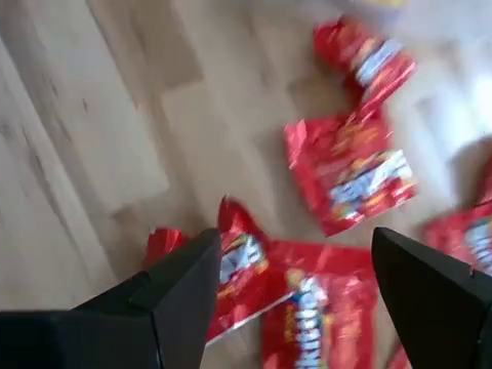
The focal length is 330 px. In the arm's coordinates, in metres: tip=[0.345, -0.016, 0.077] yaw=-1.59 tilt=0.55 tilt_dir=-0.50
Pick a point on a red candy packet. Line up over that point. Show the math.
Red candy packet: pixel (351, 170)
Where the gripper would land: (255, 235)
Error right in the picture: about 0.059 m
Error up in the picture: about 0.038 m
Picture right, in the arm's axes = (cos(yaw), sin(yaw)) = (cos(-1.59), sin(-1.59)) = (-0.019, -1.000)
Picture up, in the arm's axes = (-sin(yaw), cos(yaw)) = (1.000, -0.019)
Move = error right * picture right + error up * picture up = 0.059 * (-0.019, -1.000) + 0.038 * (1.000, -0.019) = (0.037, -0.060) m
Target = tip + move = (0.345, -0.016) + (0.037, -0.060) = (0.382, -0.076) m
Length of the move = sqrt(0.037^2 + (-0.060)^2) = 0.070 m
Lined up already (within 0.02 m)? 0.070 >= 0.02, so no
